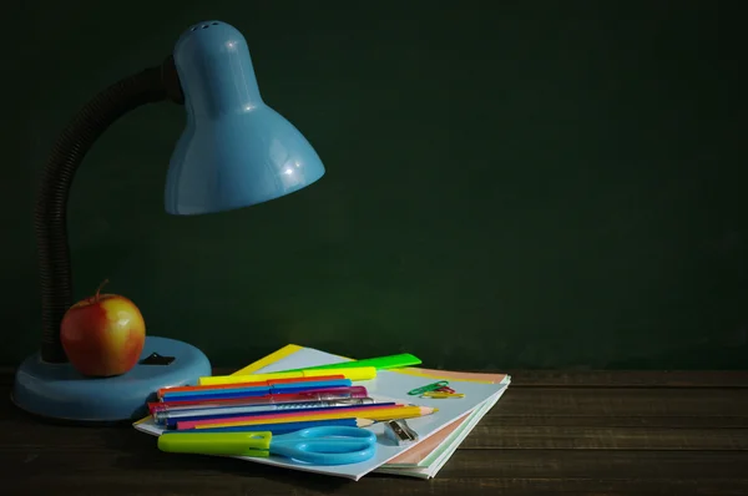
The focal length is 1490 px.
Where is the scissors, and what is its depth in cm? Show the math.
Location: (281, 444)
Opposite edges: (158, 444), (375, 446)
Size in the image = √((375 − 158)² + (446 − 444)²) = 217 px
Real size ≈ 15.7 cm
Distance from the camera = focal length × real size ÷ size in the image = 1490 × 15.7 ÷ 217 = 107.8 cm
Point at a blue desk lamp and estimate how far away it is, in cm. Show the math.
Location: (196, 186)
Opposite edges: (50, 418), (244, 40)
Size in the image = √((244 − 50)² + (418 − 40)²) = 425 px
Real size ≈ 31.2 cm
Distance from the camera = focal length × real size ÷ size in the image = 1490 × 31.2 ÷ 425 = 109.4 cm
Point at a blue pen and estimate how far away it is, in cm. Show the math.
Location: (266, 411)
Opposite edges: (166, 421), (395, 404)
Size in the image = √((395 − 166)² + (421 − 404)²) = 230 px
Real size ≈ 17.4 cm
Distance from the camera = focal length × real size ÷ size in the image = 1490 × 17.4 ÷ 230 = 112.7 cm
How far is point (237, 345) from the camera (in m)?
1.352
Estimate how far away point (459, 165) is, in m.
1.308
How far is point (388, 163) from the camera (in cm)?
131.0
